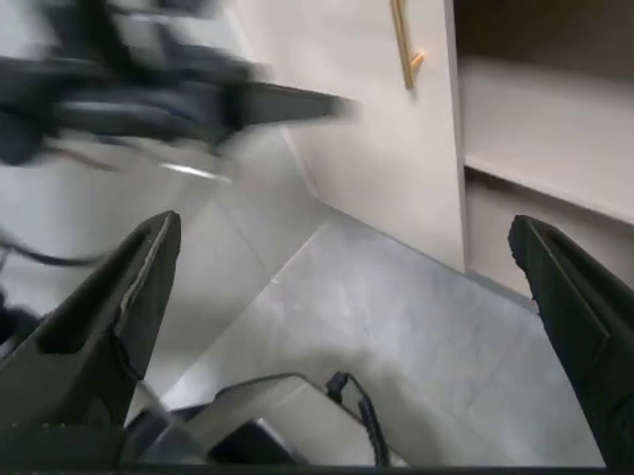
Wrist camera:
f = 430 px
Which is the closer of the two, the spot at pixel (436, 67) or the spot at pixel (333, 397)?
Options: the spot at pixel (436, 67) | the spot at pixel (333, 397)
the spot at pixel (436, 67)
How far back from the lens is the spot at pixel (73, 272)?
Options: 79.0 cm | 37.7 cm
79.0 cm
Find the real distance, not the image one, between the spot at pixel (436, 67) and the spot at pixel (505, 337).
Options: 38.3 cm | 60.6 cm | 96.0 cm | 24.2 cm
60.6 cm
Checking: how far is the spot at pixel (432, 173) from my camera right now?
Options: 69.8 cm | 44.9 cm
69.8 cm
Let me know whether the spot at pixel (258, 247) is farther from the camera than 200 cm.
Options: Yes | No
No
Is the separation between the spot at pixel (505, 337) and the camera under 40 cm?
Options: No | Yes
No
